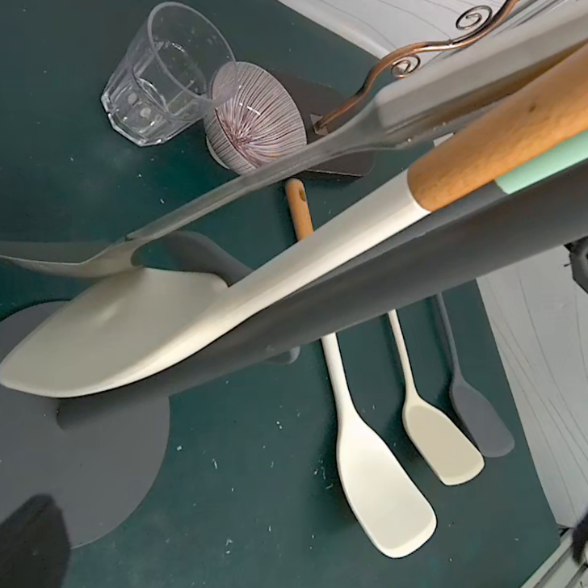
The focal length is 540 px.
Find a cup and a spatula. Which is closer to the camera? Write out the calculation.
Cup: at (154, 98), depth ≈ 41.6 cm
Spatula: at (396, 518), depth ≈ 47.0 cm
Comparison: 41.6 < 47.0
Closer: cup
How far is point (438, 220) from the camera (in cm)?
17.5
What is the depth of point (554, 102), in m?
0.137
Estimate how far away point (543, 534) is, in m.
0.722
